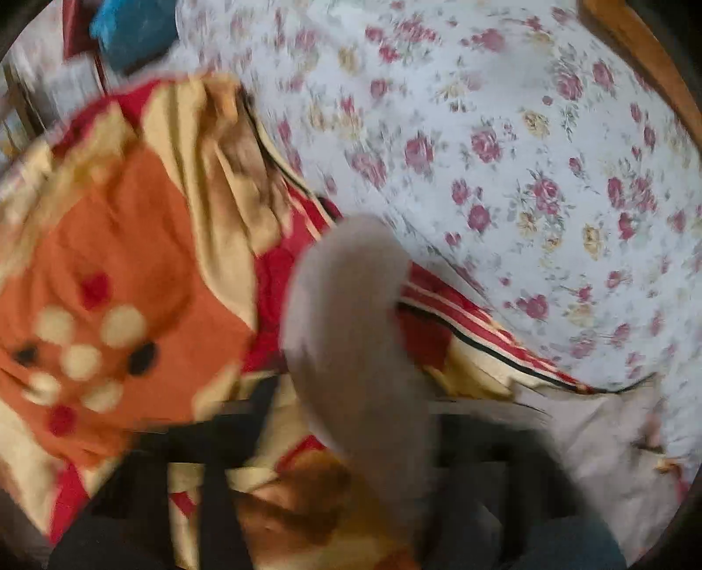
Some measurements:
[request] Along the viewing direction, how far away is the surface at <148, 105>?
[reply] about 16.0 centimeters
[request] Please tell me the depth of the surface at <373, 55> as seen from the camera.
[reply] about 16.5 centimeters
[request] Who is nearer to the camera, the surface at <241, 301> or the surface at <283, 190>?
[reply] the surface at <241, 301>
